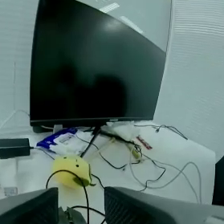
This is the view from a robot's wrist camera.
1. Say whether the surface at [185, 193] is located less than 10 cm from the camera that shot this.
No.
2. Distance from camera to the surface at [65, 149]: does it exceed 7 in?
Yes.
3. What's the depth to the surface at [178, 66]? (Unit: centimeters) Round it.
Approximately 102 cm.
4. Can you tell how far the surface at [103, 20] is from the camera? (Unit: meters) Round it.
Approximately 0.35 m.
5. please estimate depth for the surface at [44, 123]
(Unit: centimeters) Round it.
Approximately 30 cm.
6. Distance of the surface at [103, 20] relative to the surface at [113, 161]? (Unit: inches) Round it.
Approximately 18 in.
